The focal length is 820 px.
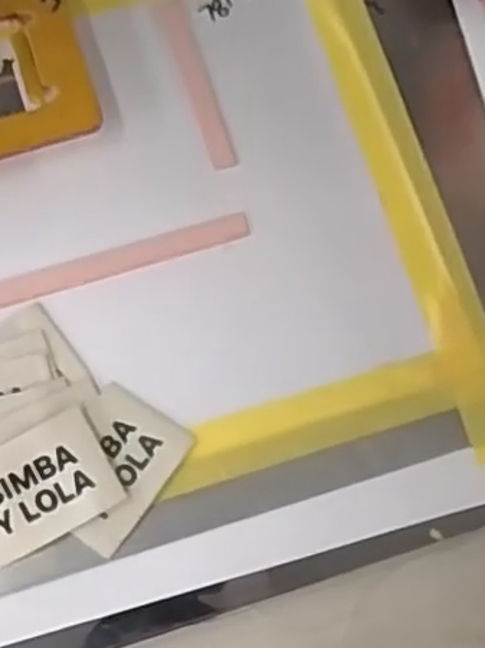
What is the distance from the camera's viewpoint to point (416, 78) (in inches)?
14.93

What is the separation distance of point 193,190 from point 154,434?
0.106 meters

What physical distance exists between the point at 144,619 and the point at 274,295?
5.50 inches

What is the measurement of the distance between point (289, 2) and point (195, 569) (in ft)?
0.819

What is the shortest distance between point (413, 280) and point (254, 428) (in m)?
0.092

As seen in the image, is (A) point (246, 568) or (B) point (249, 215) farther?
(B) point (249, 215)

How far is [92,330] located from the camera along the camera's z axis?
32.4 centimetres

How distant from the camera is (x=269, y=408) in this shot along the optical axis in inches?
12.95

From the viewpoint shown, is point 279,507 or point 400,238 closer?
point 279,507

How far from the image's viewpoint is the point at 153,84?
36.3cm

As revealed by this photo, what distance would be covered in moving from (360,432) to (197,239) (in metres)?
0.102

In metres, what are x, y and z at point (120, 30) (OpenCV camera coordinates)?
(-0.054, -0.127, 0.367)

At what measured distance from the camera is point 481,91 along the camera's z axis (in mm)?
382

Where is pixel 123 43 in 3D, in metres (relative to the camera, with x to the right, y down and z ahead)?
(-0.053, -0.121, 0.366)

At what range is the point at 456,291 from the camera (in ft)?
1.154

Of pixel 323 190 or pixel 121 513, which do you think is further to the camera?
pixel 323 190

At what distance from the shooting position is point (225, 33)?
37.6 cm

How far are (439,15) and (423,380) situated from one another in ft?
0.549

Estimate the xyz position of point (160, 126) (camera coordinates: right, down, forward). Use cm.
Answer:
(-3.6, -8.4, 35.9)

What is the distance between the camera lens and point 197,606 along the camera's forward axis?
304mm

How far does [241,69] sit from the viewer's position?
372mm
